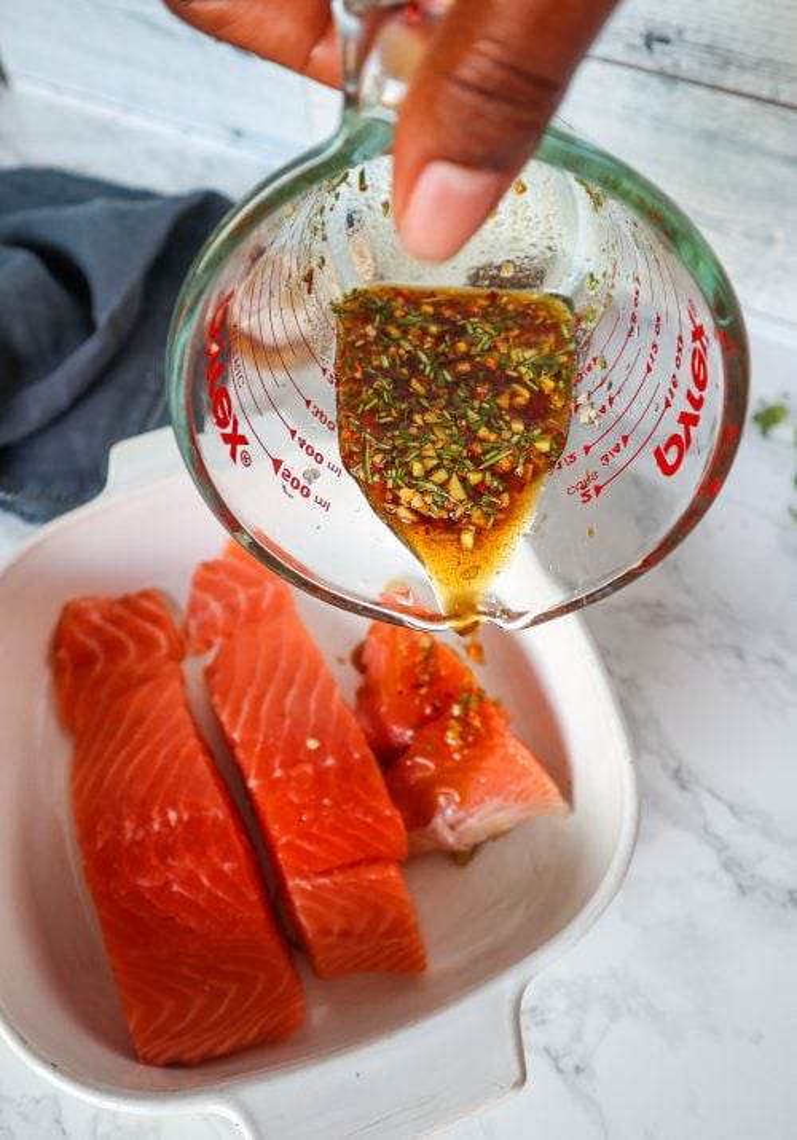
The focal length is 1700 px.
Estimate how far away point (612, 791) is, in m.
0.51
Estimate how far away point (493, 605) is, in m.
0.49
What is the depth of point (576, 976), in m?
0.53
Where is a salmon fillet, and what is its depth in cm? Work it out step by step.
Position in the image: (168, 853)
Edges: (94, 601), (225, 1051)
Size in the image = √((225 - 94)² + (1051 - 601)²) = 469 px
Actual size ≈ 14.5 cm
Distance = focal length · actual size / size in the image = 1700 · 14.5 / 469 = 52.6 cm
